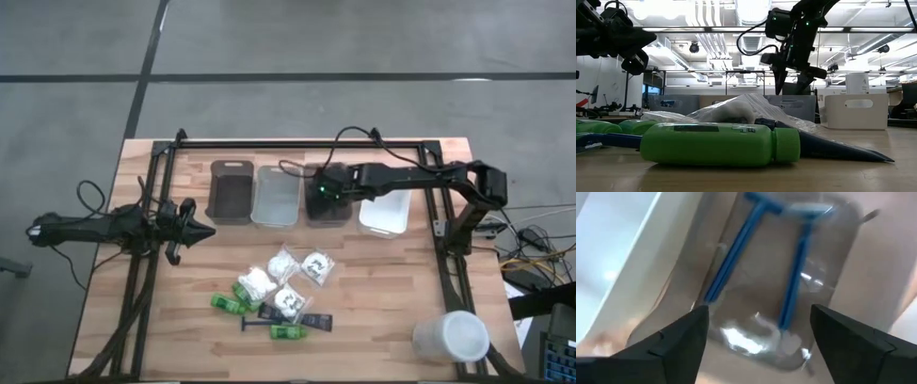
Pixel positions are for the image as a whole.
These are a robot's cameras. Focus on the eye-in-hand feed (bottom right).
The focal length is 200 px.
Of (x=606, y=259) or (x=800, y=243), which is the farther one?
(x=606, y=259)

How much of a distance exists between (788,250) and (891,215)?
3.97 inches

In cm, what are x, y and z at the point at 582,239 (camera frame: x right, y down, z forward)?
(-17.9, -5.3, 21.3)

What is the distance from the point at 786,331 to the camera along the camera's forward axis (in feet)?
0.630

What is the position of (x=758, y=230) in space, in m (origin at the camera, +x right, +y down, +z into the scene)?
(0.012, -0.055, 0.192)

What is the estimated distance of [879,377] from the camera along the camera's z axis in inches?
2.63

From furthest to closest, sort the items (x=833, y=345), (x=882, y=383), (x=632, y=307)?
1. (x=632, y=307)
2. (x=833, y=345)
3. (x=882, y=383)

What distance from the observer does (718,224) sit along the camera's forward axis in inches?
7.75

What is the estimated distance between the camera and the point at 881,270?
184mm

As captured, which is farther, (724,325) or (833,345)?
(724,325)

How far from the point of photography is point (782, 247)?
0.190m

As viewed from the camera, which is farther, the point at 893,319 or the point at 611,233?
the point at 611,233

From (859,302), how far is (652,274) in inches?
7.36

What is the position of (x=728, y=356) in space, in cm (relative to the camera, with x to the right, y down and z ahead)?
(-1.8, 6.9, 20.1)

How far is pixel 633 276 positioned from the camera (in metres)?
0.140

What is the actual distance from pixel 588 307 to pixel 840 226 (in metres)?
0.275

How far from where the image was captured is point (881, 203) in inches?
7.21

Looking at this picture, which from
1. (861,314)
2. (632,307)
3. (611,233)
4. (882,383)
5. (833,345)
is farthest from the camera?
(611,233)

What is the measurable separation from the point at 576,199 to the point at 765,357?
25.4cm

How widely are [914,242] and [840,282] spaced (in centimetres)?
7.7

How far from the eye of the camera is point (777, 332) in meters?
0.193

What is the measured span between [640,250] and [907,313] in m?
0.225

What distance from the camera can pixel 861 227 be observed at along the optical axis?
0.183 metres
